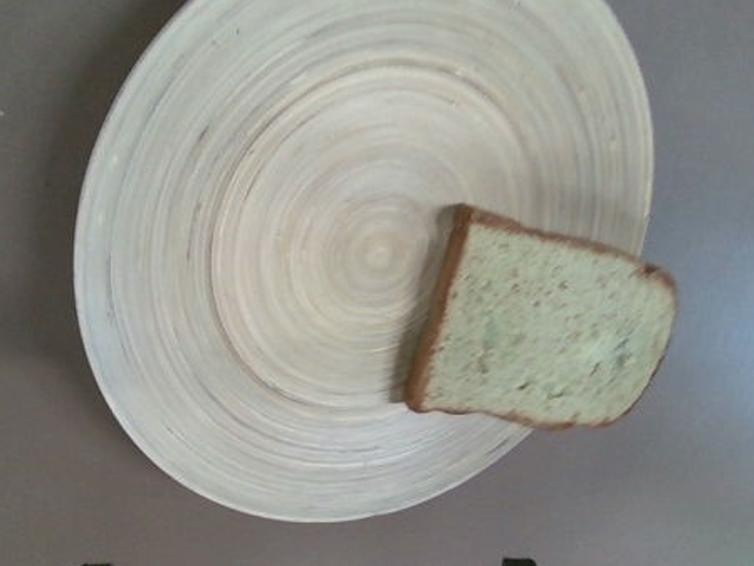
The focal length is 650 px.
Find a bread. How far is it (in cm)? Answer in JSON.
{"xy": [546, 330], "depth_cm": 36.1}
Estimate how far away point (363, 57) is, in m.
0.287
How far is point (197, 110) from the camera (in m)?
0.259
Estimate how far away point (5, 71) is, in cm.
25.1
